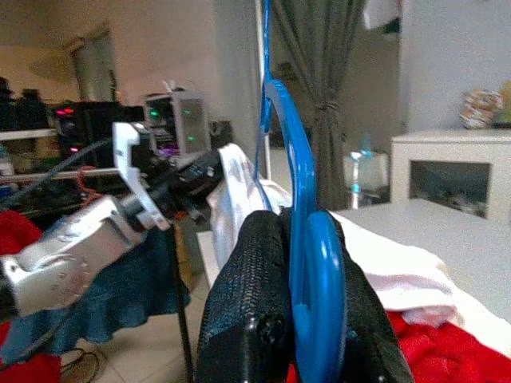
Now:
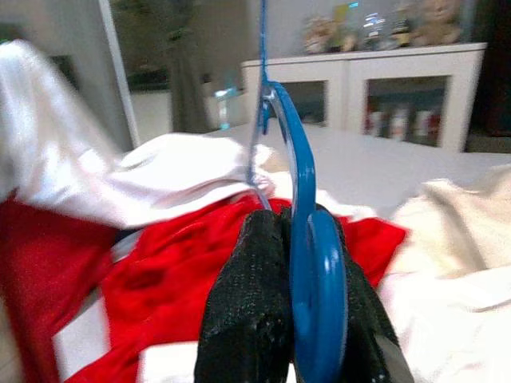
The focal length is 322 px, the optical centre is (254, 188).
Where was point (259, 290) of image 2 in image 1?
on the gripper
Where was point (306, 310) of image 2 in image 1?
on the gripper
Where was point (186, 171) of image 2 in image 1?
hidden
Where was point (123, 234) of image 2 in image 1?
hidden
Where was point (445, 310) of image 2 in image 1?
out of view
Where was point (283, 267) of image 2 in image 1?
on the gripper
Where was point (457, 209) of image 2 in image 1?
out of view
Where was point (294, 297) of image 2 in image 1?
on the gripper
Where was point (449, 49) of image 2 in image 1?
out of view
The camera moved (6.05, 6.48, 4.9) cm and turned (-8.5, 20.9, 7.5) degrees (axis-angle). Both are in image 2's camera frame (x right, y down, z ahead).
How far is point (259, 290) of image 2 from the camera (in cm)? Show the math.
In image 1: it moves with the camera, so can't triangulate
Estimated depth ~ 6.0 cm
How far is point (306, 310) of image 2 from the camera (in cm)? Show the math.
In image 1: it moves with the camera, so can't triangulate
Estimated depth ~ 6.0 cm
